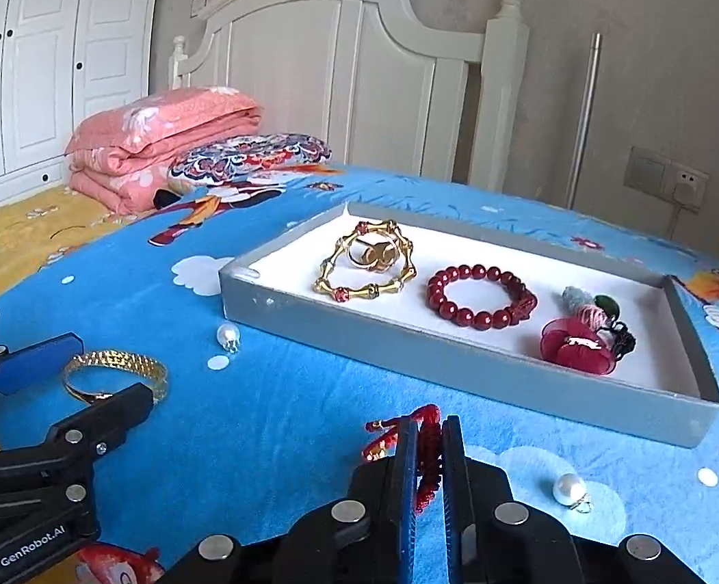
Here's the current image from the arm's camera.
Operator: What's the distance from my viewpoint to the tray at (691, 415) (cm)?
Robot: 15.3
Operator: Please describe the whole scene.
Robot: Black gripper jaws are holding a red braided item above a bed with a bright blue patterned cover. A shallow box with bracelets and hair ties sits on the bed, and a few pearl pieces and a gold band lie outside it. Behind are folded pink bedding, a pale headboard and white cupboards.
Operator: What's the range from the camera to point (307, 48) (cm)?
Robot: 110.9
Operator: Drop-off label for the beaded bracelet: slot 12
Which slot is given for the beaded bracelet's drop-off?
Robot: Slot 12
Operator: Give the 3D distance separating the tray at (691, 415) and point (65, 296). [cm]
Robot: 44.0
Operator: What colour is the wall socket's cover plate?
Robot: The socket's cover plate is grey.
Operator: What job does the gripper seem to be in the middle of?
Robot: It seems to be picking up jewellery from the bed, probably to tidy it into the box.
